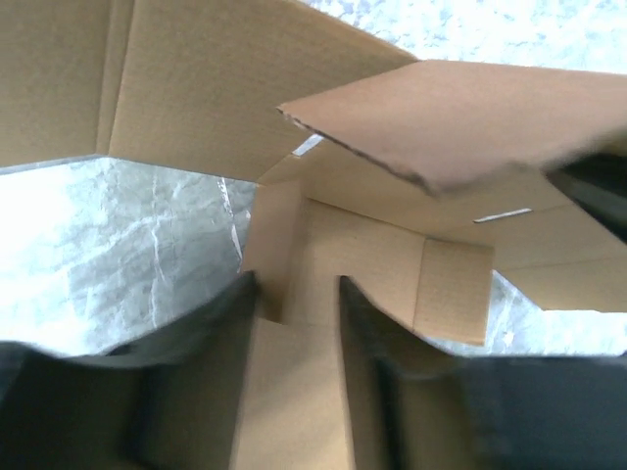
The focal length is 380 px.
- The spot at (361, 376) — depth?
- 3.1 inches.
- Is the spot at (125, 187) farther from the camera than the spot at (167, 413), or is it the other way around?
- The spot at (125, 187).
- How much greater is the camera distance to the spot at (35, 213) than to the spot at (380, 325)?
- 1.6 inches.
